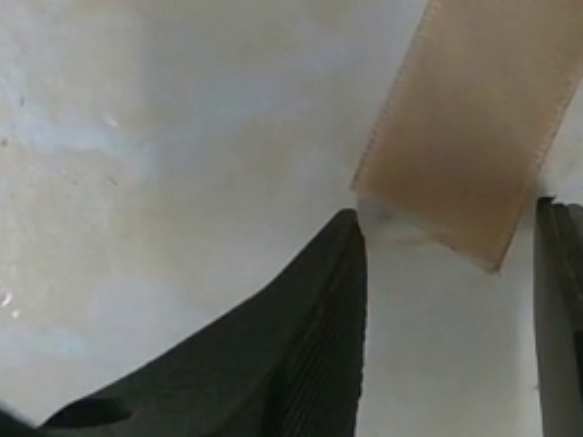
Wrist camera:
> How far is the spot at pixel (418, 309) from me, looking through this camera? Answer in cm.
Roughly 15.9 cm.
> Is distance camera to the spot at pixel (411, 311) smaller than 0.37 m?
Yes.
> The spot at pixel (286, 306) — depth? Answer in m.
Looks like 0.106 m.
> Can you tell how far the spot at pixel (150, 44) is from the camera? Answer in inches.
I'd say 5.9 in.
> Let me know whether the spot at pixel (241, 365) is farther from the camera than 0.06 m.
Yes.
